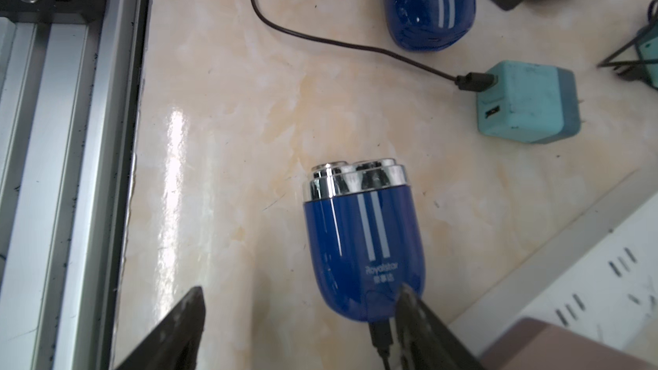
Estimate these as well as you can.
If the robot pushed the blue shaver seen at (361,221) sideways toward the white power strip seen at (604,273), would it push to the right or left, as seen by the camera?

right

Which direction, as seen by the camera, would carry the blue shaver seen at (361,221) toward the white power strip seen at (604,273) rather than away from it: right or left?

right

Facing the same way as the lens, would the teal charger seen at (528,108) be off to your left or right?

right

